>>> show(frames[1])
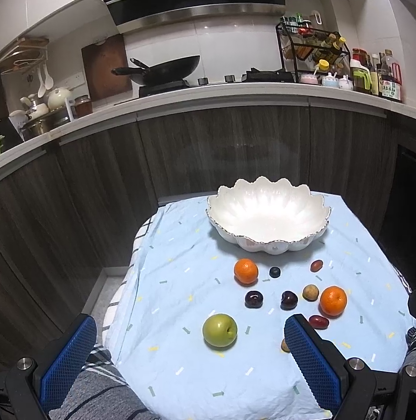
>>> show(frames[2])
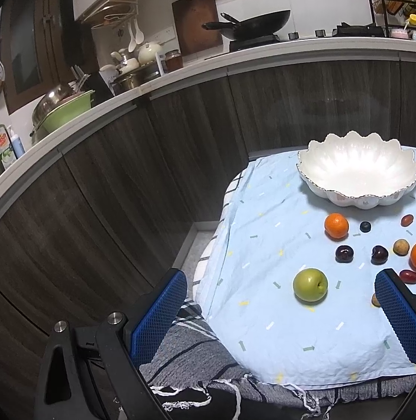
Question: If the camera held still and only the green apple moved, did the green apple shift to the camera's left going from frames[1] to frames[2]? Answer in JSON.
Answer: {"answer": "no"}

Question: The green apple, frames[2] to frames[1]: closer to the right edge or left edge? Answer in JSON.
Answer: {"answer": "left edge"}

